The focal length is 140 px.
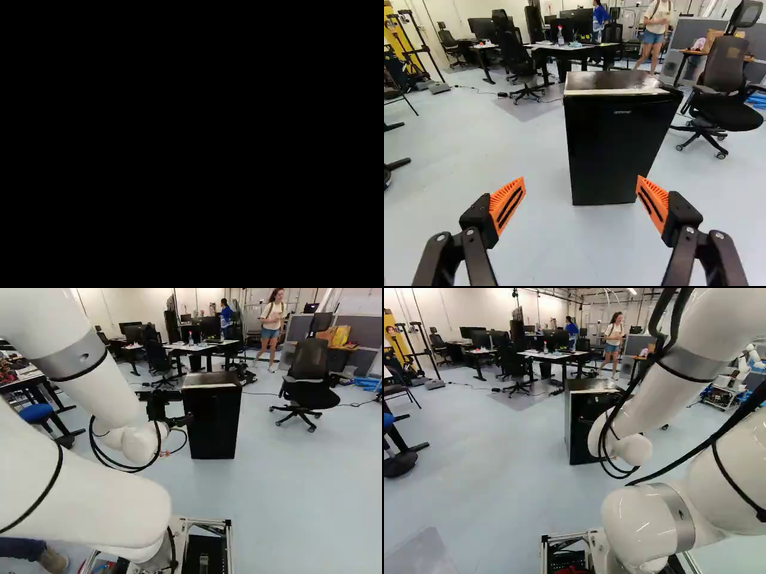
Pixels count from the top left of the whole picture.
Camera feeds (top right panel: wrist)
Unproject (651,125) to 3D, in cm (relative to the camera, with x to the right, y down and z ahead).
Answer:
(30.7, -10.3, 61.6)

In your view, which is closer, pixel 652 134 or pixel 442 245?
pixel 442 245

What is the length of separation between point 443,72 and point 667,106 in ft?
20.34

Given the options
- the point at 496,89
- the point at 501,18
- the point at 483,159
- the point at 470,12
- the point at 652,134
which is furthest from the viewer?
the point at 470,12

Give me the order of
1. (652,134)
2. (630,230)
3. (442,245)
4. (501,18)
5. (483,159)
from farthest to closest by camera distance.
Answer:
(501,18)
(483,159)
(630,230)
(652,134)
(442,245)

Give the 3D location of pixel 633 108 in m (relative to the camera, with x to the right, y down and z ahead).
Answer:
(0.207, -0.162, 0.562)

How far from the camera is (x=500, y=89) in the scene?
2933mm

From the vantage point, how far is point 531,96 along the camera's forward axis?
2621mm

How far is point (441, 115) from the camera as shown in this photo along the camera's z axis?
2.09 meters

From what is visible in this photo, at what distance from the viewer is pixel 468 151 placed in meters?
1.45

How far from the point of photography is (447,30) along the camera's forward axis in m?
4.20

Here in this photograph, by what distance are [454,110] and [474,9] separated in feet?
15.10

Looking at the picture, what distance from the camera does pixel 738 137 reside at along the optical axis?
165.4 centimetres

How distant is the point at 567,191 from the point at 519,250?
456 millimetres

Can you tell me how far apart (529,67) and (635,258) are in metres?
2.31

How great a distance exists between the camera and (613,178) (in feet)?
2.75

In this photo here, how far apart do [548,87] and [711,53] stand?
8.530 feet

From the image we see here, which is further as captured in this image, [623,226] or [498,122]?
[498,122]

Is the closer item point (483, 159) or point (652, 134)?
point (652, 134)

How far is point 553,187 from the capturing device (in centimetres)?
112.1

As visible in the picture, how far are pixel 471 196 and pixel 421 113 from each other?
2.20 meters

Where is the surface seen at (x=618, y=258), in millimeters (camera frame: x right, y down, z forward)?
(207, 604, 780)

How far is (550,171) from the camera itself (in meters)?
1.25
